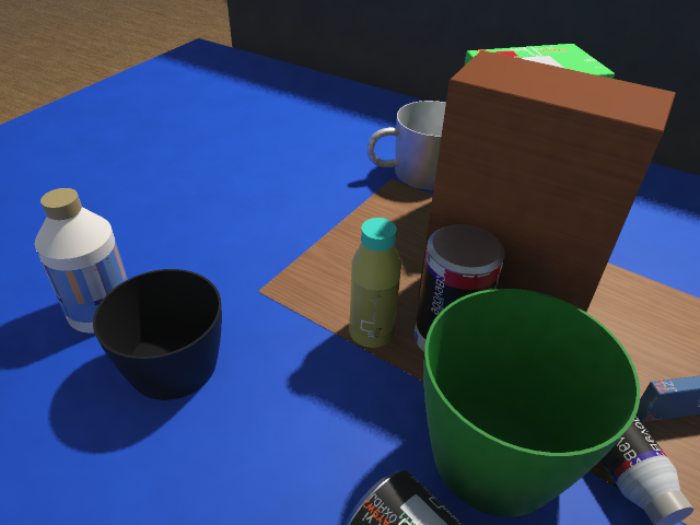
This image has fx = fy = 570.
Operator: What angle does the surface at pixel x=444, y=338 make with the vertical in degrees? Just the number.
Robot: 7
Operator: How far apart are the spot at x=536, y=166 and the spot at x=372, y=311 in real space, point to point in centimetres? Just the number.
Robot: 18.9
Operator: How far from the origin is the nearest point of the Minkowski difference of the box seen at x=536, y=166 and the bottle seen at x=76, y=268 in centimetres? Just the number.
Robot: 29.6
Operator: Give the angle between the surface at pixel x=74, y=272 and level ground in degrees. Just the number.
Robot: 90
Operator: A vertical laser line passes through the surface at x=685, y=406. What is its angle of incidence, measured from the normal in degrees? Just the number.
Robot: 90
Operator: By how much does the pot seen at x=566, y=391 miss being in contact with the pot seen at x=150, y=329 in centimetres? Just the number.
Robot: 17.9
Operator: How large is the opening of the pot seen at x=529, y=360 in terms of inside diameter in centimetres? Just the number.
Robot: 13.9
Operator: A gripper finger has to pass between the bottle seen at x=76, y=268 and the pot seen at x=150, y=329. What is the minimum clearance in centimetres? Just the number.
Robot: 3.0
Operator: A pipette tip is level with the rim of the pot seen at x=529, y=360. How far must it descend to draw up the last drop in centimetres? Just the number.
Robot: 11.8
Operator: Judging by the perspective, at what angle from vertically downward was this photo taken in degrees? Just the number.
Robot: 49
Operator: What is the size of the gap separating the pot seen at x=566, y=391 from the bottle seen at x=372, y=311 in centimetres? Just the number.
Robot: 7.7
